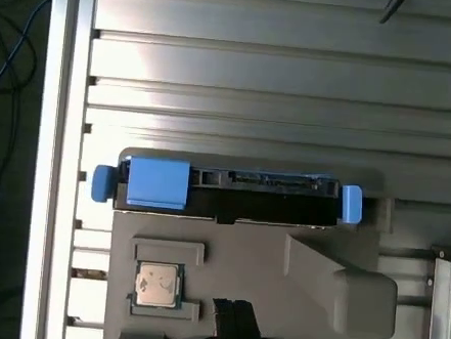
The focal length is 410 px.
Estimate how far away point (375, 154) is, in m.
0.338
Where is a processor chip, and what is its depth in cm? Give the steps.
Location: (158, 284)
Endpoints: (135, 283), (180, 286)
Size in the image = √((180 − 135)² + (286 − 283)²) = 45 px
Real size ≈ 3.6 cm
Depth = focal length × real size ÷ size in the image = 410 × 3.6 ÷ 45 = 32.8 cm
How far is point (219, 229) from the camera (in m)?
0.325
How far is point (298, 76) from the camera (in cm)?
33.8
